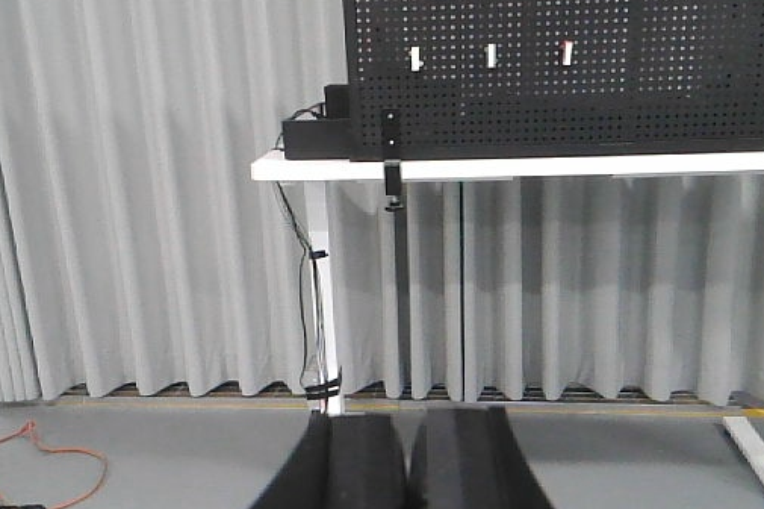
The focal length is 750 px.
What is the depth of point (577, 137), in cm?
129.1
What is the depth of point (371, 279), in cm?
215.3
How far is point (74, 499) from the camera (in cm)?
180.4
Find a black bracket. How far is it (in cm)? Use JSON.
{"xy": [391, 115], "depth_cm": 129.6}
